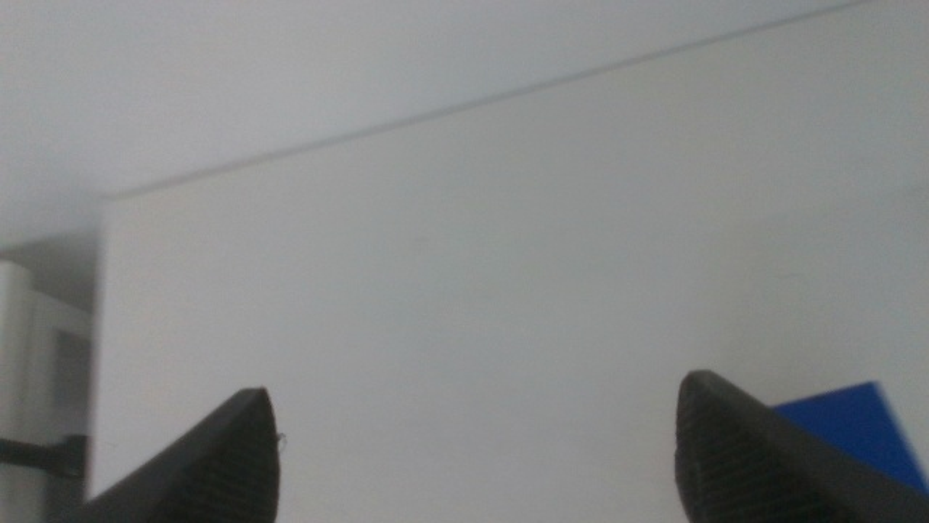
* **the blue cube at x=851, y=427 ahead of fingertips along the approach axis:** 0.13 m
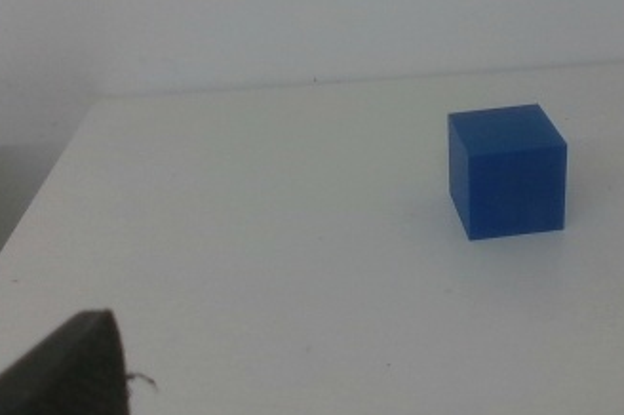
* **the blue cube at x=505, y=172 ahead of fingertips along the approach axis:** 0.29 m
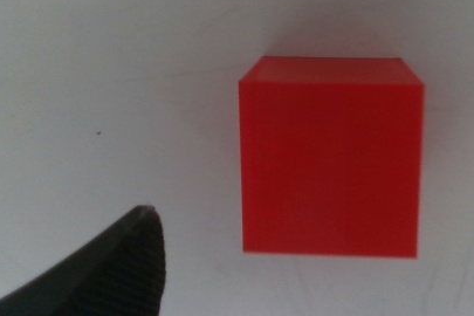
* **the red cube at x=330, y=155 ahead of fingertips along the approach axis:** 0.02 m
